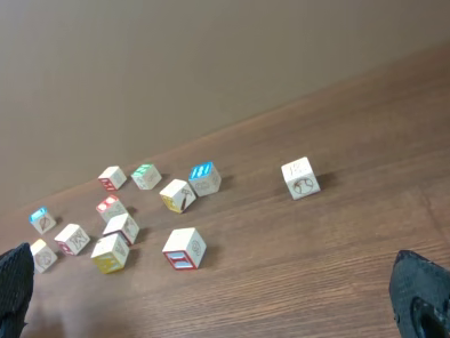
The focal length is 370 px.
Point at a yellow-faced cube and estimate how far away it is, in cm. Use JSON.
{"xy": [110, 252], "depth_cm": 42.4}
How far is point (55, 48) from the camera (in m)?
0.621
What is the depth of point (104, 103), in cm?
65.7
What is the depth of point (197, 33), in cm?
58.7
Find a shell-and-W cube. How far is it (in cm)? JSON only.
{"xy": [145, 176], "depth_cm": 56.9}
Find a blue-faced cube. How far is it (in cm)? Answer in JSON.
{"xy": [205, 178], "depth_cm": 47.4}
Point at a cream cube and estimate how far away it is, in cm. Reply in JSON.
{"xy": [184, 250], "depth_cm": 36.5}
